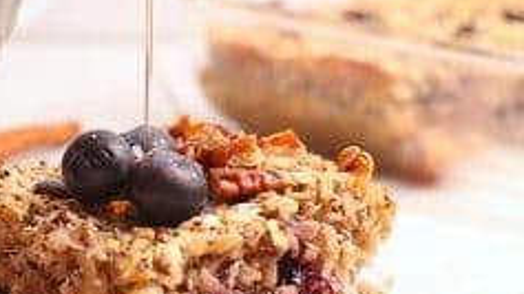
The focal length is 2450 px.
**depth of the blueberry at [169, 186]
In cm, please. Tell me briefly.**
From where the picture was taken, the blueberry at [169, 186] is about 50 cm away.

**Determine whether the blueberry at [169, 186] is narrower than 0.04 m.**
yes

